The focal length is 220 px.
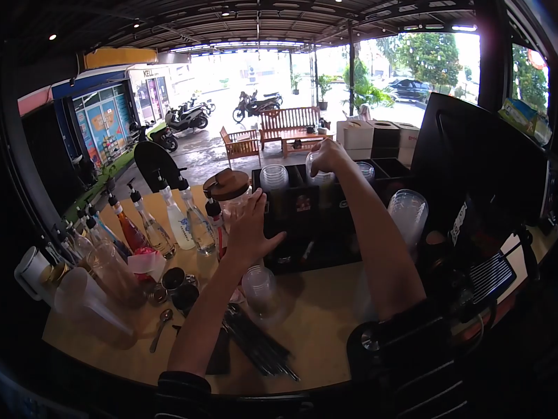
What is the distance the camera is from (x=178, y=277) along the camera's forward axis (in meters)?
0.500

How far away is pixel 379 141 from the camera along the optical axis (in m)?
1.418

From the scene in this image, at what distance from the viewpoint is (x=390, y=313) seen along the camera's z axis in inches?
7.68

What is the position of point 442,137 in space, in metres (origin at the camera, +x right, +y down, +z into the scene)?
(0.368, -0.165, 0.358)

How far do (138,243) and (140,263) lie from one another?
4.28 inches

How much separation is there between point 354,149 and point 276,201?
0.449 metres

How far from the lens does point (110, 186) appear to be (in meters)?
3.903

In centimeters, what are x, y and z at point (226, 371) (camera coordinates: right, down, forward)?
(-11.2, 34.5, 35.3)

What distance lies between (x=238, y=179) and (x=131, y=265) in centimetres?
40.6

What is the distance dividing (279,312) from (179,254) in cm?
38.1

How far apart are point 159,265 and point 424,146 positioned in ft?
2.604

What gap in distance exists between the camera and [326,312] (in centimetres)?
45.7

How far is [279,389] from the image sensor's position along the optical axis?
0.317 meters

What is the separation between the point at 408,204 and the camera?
27.6 centimetres

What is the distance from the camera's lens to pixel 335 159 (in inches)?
13.14

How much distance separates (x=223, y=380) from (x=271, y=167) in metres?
0.484

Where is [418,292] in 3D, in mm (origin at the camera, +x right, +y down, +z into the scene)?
(151, 88, 182)

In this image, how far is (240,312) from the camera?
0.457 m
